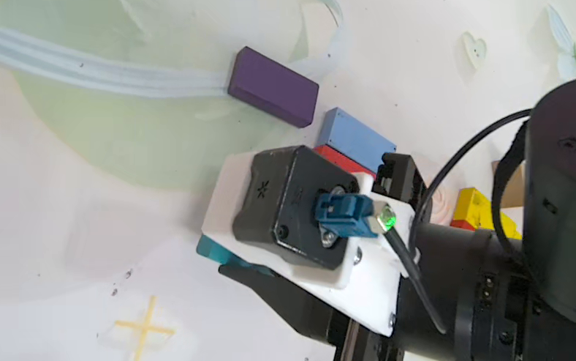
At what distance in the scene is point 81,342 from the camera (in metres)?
0.263

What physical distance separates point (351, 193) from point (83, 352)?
0.172 meters

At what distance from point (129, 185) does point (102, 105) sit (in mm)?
45

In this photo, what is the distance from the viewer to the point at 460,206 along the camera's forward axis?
0.420m

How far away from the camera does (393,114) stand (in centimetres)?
39.7

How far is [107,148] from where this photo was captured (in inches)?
11.03

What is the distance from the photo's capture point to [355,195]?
6.75 inches

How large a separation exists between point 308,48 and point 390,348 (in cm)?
21.3

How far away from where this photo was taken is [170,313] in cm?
28.8

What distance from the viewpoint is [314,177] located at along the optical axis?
0.169 m

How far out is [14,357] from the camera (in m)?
0.248

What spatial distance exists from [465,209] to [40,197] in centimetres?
31.7

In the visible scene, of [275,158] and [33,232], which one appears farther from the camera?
[33,232]

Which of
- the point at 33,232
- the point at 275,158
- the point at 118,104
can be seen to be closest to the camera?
the point at 275,158

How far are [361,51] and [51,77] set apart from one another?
0.742 ft

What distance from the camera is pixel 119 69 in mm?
288

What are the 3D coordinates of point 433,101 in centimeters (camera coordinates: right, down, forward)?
(12.8, -6.6, 42.4)

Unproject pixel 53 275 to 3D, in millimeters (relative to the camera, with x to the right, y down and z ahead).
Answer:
(-119, 44, 260)

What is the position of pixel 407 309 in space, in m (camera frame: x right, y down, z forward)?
(0.053, 0.052, 0.219)

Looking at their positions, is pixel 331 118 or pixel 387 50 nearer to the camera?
pixel 331 118

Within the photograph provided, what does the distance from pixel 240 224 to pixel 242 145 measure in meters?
0.144

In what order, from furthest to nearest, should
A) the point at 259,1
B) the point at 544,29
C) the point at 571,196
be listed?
the point at 544,29, the point at 259,1, the point at 571,196

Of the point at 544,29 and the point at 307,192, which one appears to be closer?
the point at 307,192
